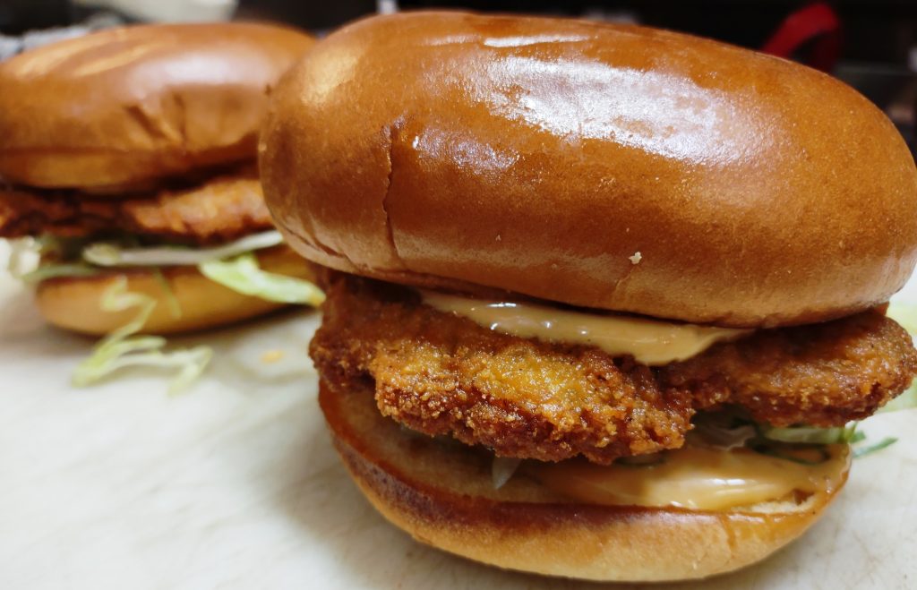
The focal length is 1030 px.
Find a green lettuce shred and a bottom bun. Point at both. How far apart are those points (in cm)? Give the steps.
Green lettuce shred: at (139, 345), depth ~ 27.3 cm
Bottom bun: at (539, 515), depth ~ 19.3 cm
Gap across the image ~ 10.3 cm
Depth gap = 27.3 - 19.3 = 8.0 cm
Distance = sqrt(gap across the image**2 + depth gap**2) = sqrt(10.3**2 + 8.0**2) = 13.0 cm
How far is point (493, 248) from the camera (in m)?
0.181
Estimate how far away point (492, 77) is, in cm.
18.5
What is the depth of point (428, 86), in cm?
18.7
